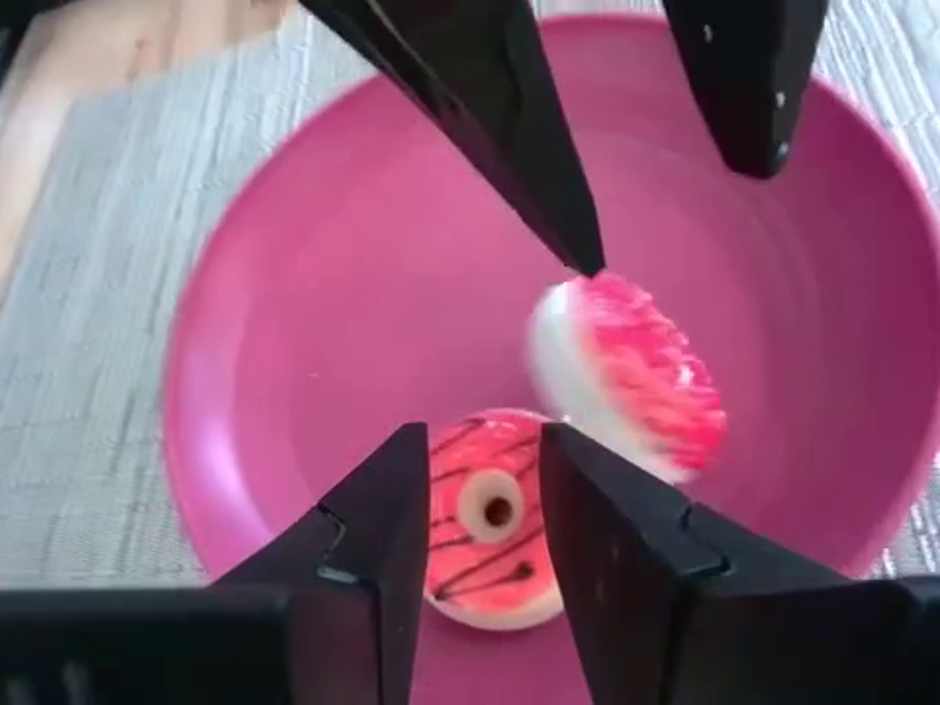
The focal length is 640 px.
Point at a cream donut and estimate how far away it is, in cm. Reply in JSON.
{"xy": [492, 588], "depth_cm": 12.5}
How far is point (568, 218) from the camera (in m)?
0.099
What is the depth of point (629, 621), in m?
0.073
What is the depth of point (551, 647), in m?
0.134
